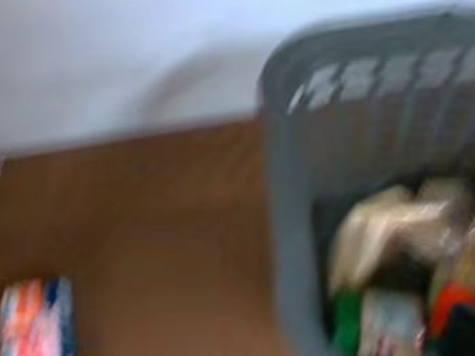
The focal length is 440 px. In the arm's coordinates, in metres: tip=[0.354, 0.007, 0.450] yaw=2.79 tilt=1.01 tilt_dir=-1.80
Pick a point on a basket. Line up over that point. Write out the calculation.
Basket: pixel (402, 99)
Spot straight below the gripper: below the picture
Offset right in the picture ≈ 0.139 m
Offset up in the picture ≈ 0.276 m
Picture right, in the arm's axes = (cos(yaw), sin(yaw)) = (cos(2.79), sin(2.79)) = (-0.939, 0.344)
Picture up, in the arm's axes = (-sin(yaw), cos(yaw)) = (-0.344, -0.939)
Move = offset right × picture right + offset up × picture up = 0.139 × (-0.939, 0.344) + 0.276 × (-0.344, -0.939) = (-0.225, -0.211) m
Target = tip + move = (0.354, 0.007) + (-0.225, -0.211) = (0.129, -0.204) m
Length of the move = √((-0.225)² + (-0.211)²) = 0.308 m
Already lined up (within 0.02 m)? 0.308 ≥ 0.02, so no
